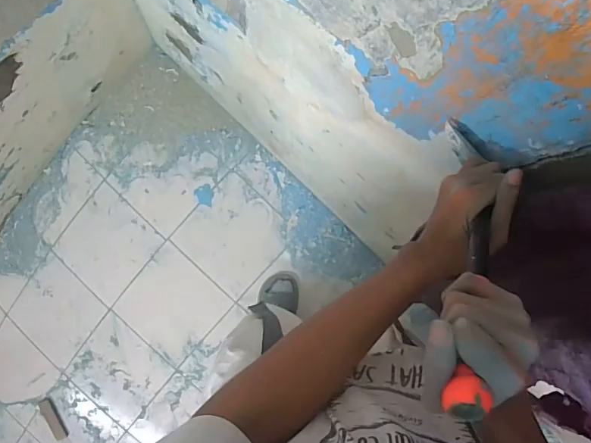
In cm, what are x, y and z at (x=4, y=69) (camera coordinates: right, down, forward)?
(-68.6, -38.3, 90.1)

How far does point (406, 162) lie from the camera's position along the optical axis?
680 mm

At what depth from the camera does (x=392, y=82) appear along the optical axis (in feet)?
1.713

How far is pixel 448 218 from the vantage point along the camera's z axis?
41.0 centimetres

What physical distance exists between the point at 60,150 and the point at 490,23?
144.3cm

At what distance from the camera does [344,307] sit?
388 mm

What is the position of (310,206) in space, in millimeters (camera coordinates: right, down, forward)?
(46, -47, 1482)

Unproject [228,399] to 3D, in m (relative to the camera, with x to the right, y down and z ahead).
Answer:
(-0.058, 0.145, 0.365)

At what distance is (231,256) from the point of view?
4.807ft

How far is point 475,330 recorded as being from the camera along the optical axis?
0.880ft

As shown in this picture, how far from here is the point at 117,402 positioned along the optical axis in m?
1.403

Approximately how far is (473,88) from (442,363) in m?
0.264

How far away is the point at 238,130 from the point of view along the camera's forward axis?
147.8 cm

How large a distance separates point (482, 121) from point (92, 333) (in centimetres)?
138.1

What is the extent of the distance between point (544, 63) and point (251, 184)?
122.1 cm

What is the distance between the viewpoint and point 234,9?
2.270 feet
